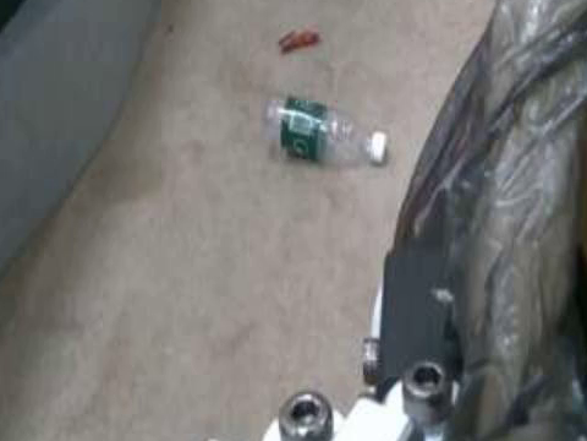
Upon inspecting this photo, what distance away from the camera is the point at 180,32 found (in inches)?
44.70

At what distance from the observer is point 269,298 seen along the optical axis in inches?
28.54

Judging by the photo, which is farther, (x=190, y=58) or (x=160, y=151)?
(x=190, y=58)

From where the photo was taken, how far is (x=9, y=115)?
2.560 ft

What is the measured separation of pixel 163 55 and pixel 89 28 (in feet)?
0.651

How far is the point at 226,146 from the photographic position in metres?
0.916

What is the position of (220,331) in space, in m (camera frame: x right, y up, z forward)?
(-0.079, -0.095, 0.707)

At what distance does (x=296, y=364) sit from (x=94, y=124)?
1.469 feet

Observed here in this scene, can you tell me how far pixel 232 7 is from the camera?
117.4 cm

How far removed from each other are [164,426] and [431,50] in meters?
0.636

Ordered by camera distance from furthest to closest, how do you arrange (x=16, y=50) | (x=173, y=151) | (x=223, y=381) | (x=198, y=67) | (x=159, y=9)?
(x=159, y=9) > (x=198, y=67) > (x=173, y=151) > (x=16, y=50) > (x=223, y=381)

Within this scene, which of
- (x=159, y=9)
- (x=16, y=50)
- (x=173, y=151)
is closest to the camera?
(x=16, y=50)

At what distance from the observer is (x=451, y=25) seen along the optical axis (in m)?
1.052

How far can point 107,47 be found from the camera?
0.948 metres

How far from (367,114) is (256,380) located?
0.390m

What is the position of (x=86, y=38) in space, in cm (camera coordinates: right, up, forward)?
(-28.1, 18.8, 89.7)

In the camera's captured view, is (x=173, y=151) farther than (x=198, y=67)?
No

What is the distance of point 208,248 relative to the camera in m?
0.789

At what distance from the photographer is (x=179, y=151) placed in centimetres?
92.0

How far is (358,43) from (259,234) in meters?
0.384

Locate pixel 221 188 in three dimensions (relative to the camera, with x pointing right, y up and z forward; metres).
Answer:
(-0.094, 0.032, 0.858)

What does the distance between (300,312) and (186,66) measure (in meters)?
0.485

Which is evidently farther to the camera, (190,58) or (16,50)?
(190,58)
